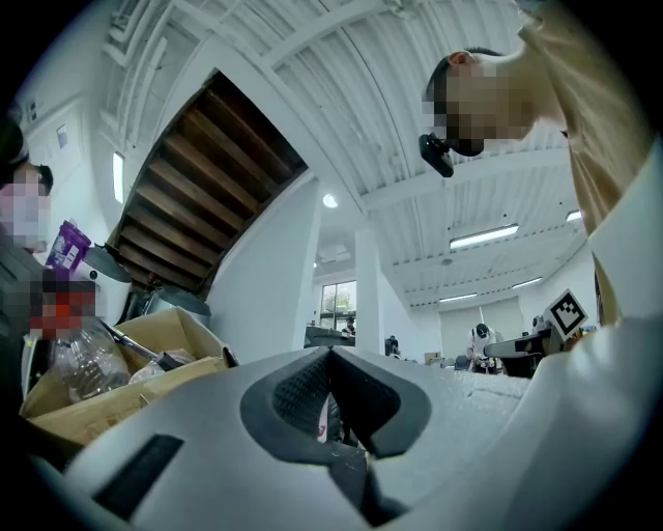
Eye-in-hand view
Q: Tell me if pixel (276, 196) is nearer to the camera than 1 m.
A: No.
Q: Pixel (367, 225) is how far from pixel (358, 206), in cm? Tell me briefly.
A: The actual distance between pixel (358, 206) and pixel (367, 225) is close to 33.6 cm.
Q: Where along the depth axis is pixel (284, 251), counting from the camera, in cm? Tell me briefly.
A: The z-distance from the camera to pixel (284, 251) is 121.0 cm.
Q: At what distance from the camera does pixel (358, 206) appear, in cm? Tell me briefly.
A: Looking through the camera, pixel (358, 206) is about 178.1 cm away.
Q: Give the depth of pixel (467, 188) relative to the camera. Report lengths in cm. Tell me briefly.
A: The camera sees pixel (467, 188) at a depth of 154.5 cm.
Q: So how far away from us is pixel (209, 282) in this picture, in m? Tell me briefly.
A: Pixel (209, 282) appears at a camera distance of 1.815 m.
